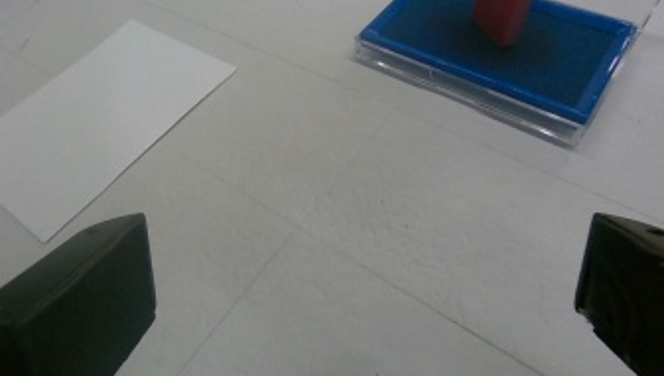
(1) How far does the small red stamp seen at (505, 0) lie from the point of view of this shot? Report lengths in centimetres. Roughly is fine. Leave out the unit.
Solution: 23
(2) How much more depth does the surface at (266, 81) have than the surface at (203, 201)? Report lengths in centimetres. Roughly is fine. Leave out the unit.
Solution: 5
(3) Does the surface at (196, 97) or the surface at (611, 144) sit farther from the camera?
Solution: surface at (196, 97)
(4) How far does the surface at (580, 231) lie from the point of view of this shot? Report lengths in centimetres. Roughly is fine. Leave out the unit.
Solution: 20
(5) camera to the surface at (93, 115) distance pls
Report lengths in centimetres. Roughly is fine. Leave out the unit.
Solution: 26
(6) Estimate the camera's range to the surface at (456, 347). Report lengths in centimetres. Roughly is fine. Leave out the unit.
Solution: 17
